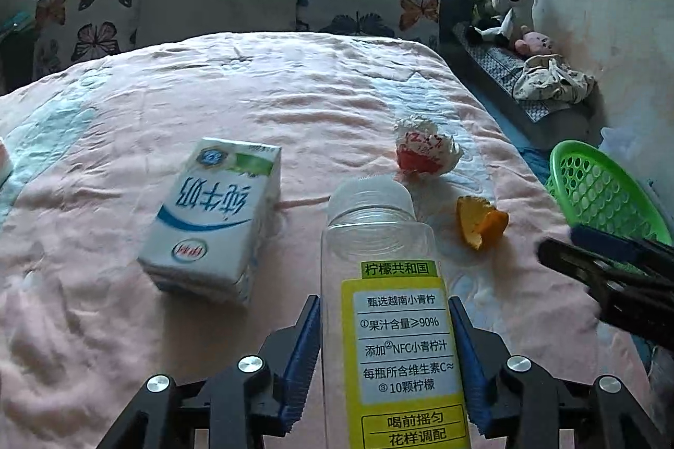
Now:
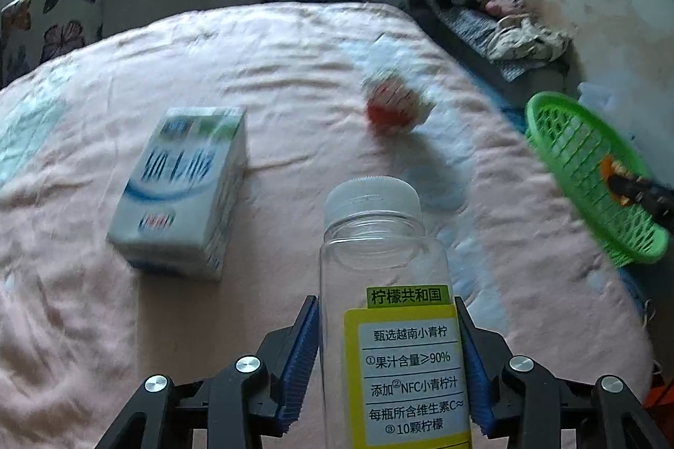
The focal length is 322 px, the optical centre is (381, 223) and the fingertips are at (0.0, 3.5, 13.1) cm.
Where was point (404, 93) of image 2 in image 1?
[434, 141]
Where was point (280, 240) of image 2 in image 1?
[308, 278]
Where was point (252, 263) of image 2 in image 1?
[279, 298]
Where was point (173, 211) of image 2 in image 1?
[206, 242]
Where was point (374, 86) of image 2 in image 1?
[406, 132]
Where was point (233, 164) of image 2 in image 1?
[267, 200]
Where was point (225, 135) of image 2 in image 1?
[260, 171]
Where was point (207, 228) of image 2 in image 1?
[240, 262]
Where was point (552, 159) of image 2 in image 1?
[571, 207]
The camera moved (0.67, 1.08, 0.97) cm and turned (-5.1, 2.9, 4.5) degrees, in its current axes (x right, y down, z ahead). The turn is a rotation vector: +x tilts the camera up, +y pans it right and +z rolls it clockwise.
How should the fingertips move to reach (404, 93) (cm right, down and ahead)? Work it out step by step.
Match in image 1: (434, 141)
Lens distortion: too large to triangulate
Estimated depth ≈ 24.0 cm
Right of the camera ≈ 1.8 cm
Down from the camera ≈ -10.3 cm
From the fingertips = (right, down, depth) - fingertips = (1.8, -10.3, 24.0) - (0.0, 3.5, 13.1) = (1.8, -13.8, 10.9) cm
Between the fingers? no
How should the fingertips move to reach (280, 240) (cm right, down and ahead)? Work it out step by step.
Match in image 1: (308, 278)
Lens distortion: small
Without the rotation = (308, 278) rotated by (5.1, -2.9, -4.5) degrees = (295, 256)
Disparity in y = 256 - 240 = 16 px
Pixels from centre = 256 - 223 = 33 px
Depth = (focal length · move down - pixels from centre · move ahead) / disparity = (322 · 1.08 - 33 · 0.97) / 16 = (347.76 - 32.01) / 16 = 315.75 / 16 = 19.7 cm
Right of the camera ≈ -6.4 cm
Down from the camera ≈ 1.1 cm
From the fingertips = (right, down, depth) - fingertips = (-6.4, 1.1, 19.7) - (0.0, 3.5, 13.1) = (-6.4, -2.4, 6.6) cm
Between the fingers? no
